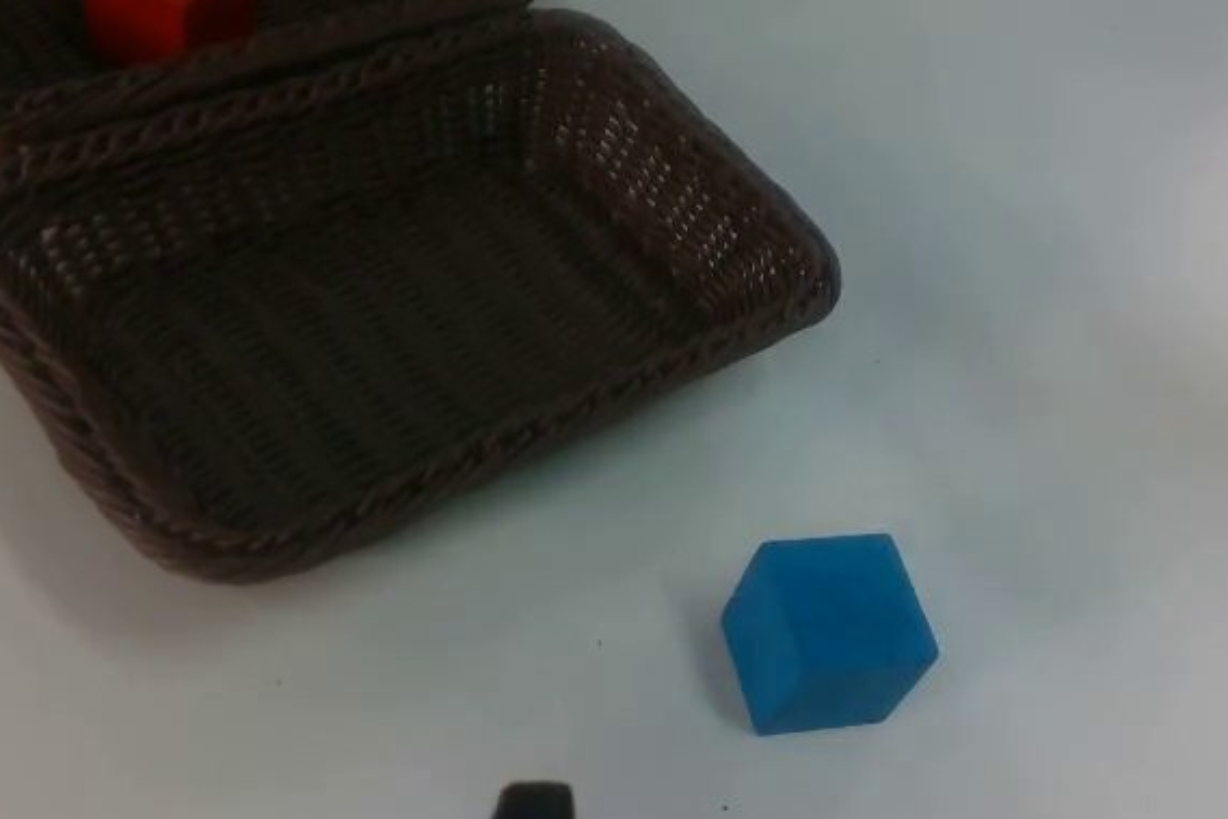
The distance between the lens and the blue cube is 42.8 cm.
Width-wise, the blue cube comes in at 7.2 cm.
